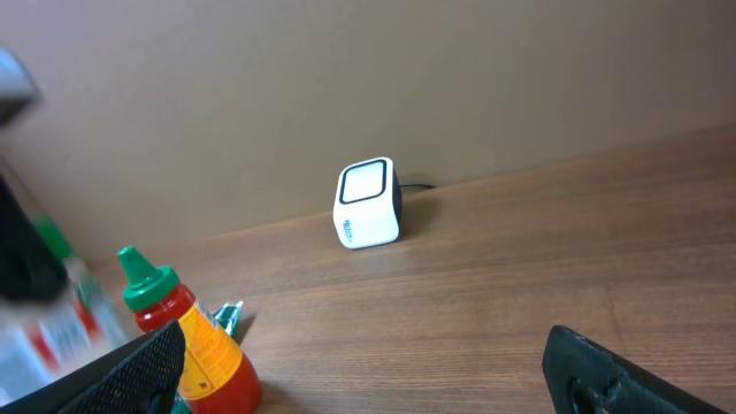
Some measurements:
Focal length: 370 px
Spatially speaking, is the gripper on the right-hand side of the green lid @ (152,281)? (yes/no)
Yes
which direction should the gripper slide sideways so it gets closer to the bottle @ (219,383)?
Left
Please state whether the bottle @ (219,383) is down or up from the green lid @ (152,281) in the image frame.
Down
